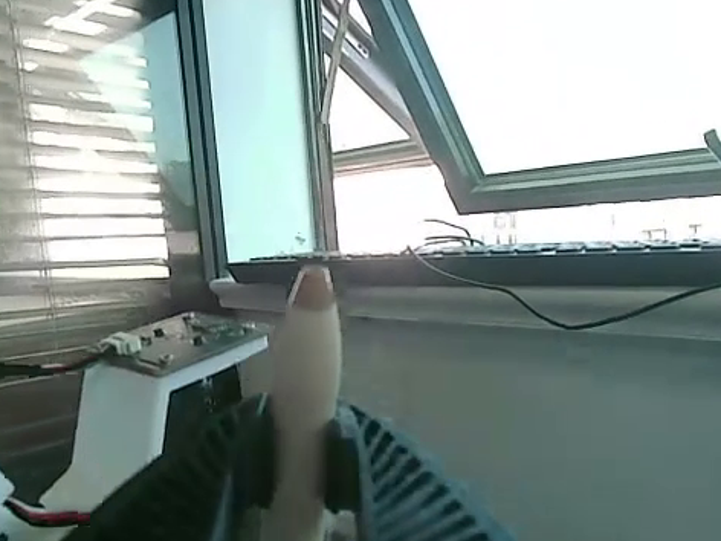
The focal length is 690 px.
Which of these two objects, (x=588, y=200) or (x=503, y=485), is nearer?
(x=503, y=485)

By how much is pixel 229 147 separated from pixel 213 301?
0.158 meters

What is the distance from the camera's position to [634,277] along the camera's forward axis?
41.8 cm

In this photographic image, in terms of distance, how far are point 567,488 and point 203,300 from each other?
0.396m

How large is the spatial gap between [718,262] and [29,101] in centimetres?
56.7

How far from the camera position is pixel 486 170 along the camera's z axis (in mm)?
984

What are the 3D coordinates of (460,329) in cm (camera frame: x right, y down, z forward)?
(7.8, 4.6, 54.0)

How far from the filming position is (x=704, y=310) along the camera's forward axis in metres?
0.392

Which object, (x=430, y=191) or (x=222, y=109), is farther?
(x=430, y=191)

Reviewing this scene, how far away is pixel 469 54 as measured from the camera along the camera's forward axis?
0.806 meters

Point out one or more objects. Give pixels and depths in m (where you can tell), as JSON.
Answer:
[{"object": "window", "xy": [598, 40]}, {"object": "pen", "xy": [295, 422], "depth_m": 0.121}]

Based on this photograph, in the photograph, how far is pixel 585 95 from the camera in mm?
817

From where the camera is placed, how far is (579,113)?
846mm

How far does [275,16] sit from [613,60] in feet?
1.201

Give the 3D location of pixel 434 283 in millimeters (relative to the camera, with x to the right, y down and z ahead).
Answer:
(55, 10, 509)

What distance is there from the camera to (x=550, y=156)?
937mm

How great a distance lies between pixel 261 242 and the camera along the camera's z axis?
2.305 feet

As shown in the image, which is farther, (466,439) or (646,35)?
(646,35)
